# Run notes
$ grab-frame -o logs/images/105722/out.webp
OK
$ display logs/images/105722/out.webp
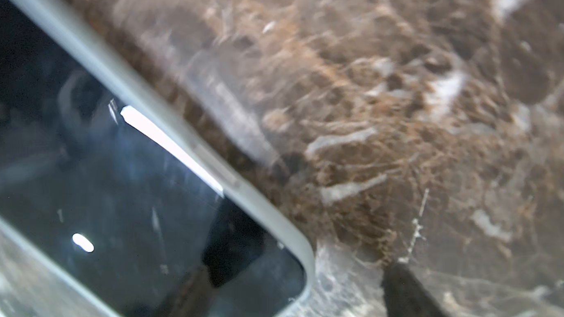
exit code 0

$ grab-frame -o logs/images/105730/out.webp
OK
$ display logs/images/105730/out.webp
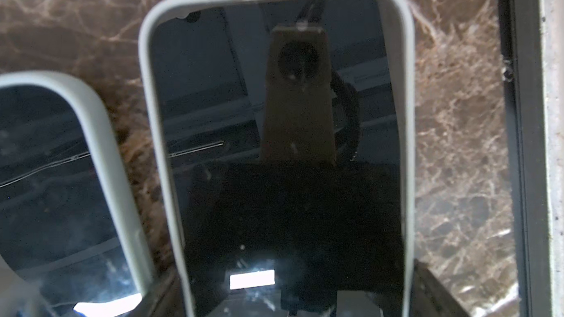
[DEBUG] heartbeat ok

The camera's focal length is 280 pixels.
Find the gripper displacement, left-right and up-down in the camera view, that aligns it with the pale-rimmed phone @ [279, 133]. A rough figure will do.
left 0 inches, up 2 inches
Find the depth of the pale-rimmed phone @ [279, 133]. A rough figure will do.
approx. 3 inches
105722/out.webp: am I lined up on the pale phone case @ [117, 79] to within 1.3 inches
no
